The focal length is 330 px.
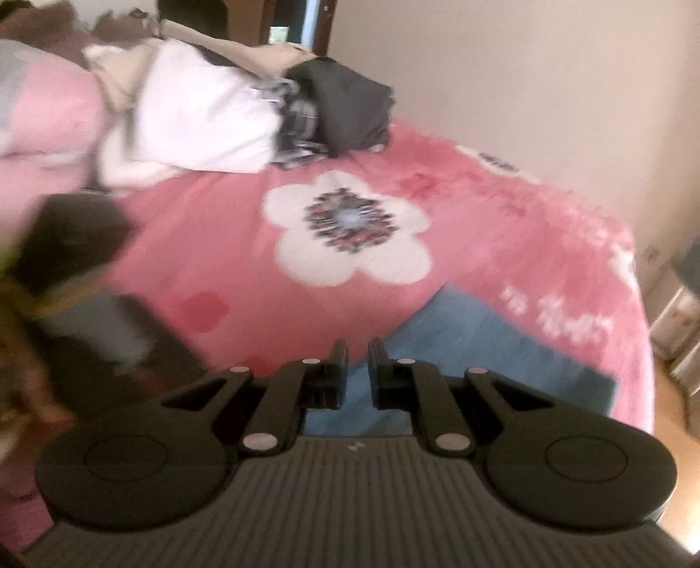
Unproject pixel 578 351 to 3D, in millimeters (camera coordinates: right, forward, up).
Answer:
(230, 273, -78)

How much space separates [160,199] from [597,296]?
60.5 cm

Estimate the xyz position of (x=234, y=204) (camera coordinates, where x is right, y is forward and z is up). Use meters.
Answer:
(-0.153, 0.391, 0.091)

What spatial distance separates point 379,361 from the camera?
0.100 metres

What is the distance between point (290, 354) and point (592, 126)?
162.4 cm

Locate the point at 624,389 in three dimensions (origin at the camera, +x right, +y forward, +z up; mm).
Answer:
(282, 241, -119)

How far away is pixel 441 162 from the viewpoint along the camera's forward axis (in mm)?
642

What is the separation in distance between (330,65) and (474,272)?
1.489 feet

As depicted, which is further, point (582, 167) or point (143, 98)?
point (582, 167)

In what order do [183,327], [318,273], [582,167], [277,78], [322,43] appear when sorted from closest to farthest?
1. [183,327]
2. [318,273]
3. [277,78]
4. [582,167]
5. [322,43]

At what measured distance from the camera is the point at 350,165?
0.541m

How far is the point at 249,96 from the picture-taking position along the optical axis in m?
0.449

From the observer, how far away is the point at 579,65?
995 mm

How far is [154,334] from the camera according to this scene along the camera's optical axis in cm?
22.6

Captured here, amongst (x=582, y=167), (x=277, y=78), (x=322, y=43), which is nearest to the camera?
(x=277, y=78)

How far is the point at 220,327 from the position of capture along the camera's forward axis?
0.247m

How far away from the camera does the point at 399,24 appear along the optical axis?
138.1 centimetres

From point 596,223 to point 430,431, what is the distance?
730 millimetres

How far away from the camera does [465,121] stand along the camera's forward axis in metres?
1.491

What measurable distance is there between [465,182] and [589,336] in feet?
1.216

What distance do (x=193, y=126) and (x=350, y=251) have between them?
1.010 ft

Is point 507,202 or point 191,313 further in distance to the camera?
point 507,202

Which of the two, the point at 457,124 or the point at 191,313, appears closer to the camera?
the point at 191,313
